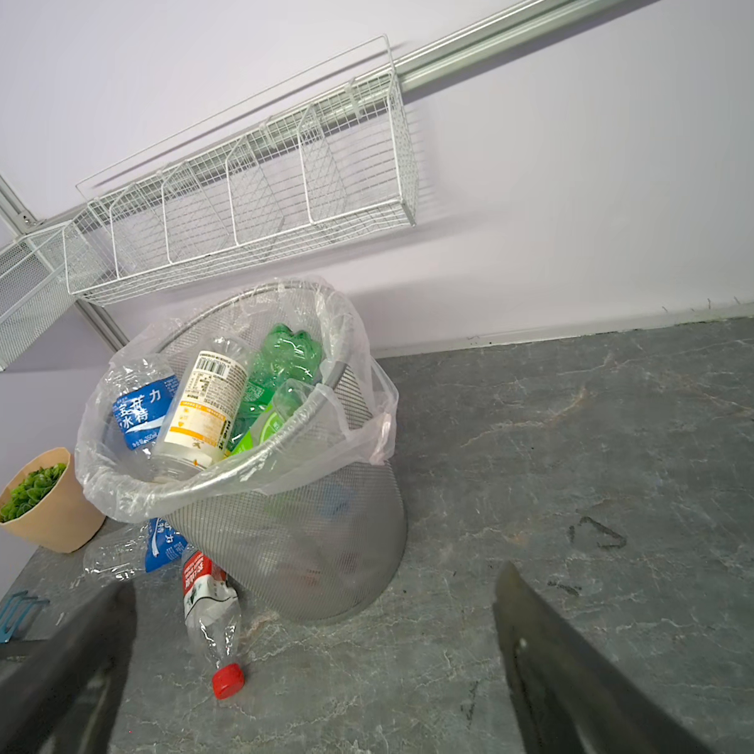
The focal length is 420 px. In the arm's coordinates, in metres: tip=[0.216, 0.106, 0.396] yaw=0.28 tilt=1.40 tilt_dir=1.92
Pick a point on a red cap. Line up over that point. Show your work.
Red cap: pixel (230, 677)
Spot straight below the gripper: below the picture
Offset right in the picture ≈ -0.241 m
Offset up in the picture ≈ 0.123 m
Picture right, in the arm's axes = (cos(yaw), sin(yaw)) = (cos(0.28), sin(0.28)) = (0.961, 0.276)
Picture up, in the arm's axes = (-sin(yaw), cos(yaw)) = (-0.276, 0.961)
Move = offset right · picture right + offset up · picture up = -0.241 · (0.961, 0.276) + 0.123 · (-0.276, 0.961) = (-0.266, 0.052) m
Goal = tip + move = (0.216, 0.106) + (-0.266, 0.052) = (-0.050, 0.158) m
Distance to move = √((-0.266)² + 0.052²) = 0.271 m
Lined up to begin with (within 0.02 m)? 0.271 ≥ 0.02, so no
